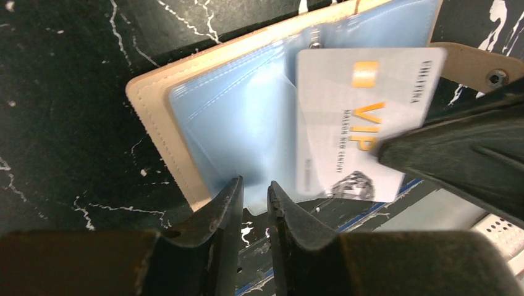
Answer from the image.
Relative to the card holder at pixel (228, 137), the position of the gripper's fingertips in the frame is lower.
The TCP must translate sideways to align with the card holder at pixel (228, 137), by 11mm to the left.
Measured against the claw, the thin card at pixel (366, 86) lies right.
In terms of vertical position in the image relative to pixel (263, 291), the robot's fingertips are further up.
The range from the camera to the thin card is 110mm.
